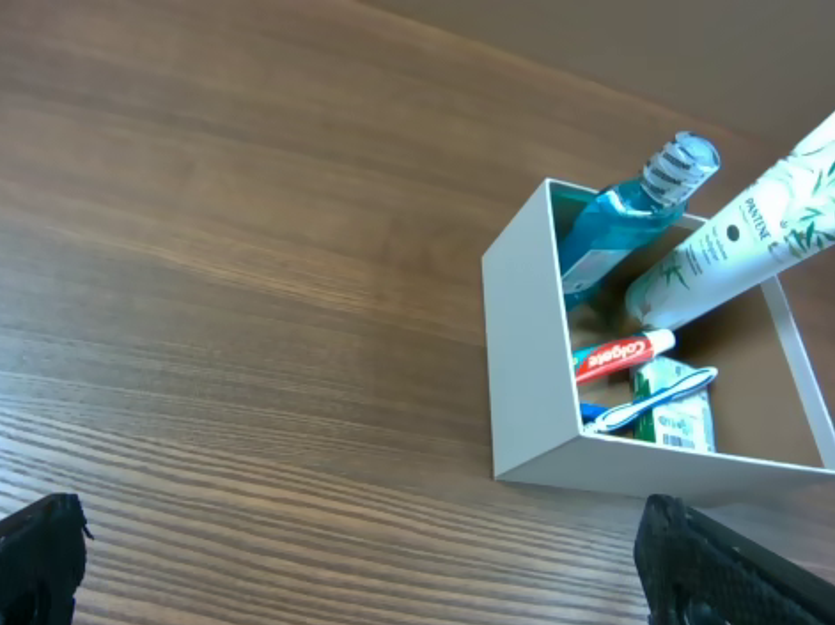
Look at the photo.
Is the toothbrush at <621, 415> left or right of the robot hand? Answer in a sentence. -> I'd say right.
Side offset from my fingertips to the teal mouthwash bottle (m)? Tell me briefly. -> Around 0.168 m to the right.
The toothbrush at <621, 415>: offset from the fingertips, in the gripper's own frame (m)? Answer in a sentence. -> Shift 0.184 m to the right, 0.169 m down and 0.268 m forward.
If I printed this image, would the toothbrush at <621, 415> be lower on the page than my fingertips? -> No.
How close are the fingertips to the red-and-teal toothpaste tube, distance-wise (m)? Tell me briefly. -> 0.378 m, roughly.
